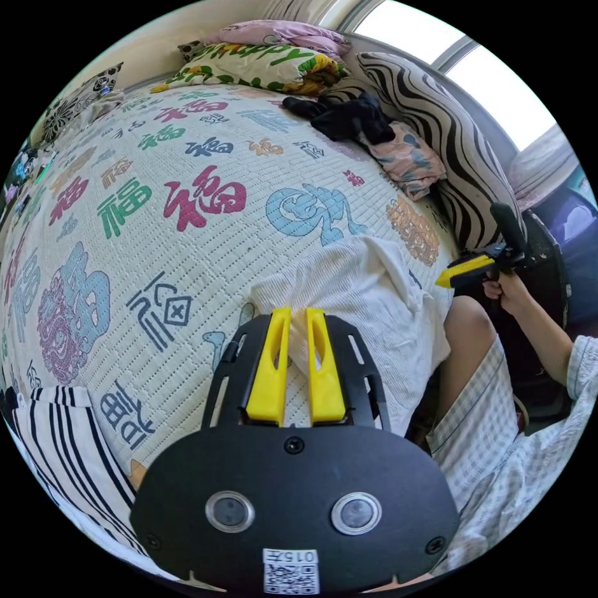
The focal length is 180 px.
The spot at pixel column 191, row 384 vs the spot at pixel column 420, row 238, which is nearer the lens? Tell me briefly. The closer one is the spot at pixel column 191, row 384.
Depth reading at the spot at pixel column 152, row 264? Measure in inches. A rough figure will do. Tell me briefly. 6 inches from the camera.
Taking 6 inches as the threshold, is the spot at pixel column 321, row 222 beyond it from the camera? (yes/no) Yes
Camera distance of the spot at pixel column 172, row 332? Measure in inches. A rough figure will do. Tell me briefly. About 6 inches.
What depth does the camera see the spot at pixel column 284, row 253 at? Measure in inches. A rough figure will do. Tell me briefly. I'd say 9 inches.
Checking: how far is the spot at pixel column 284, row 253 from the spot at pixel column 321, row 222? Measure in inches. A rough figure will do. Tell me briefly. Roughly 3 inches.
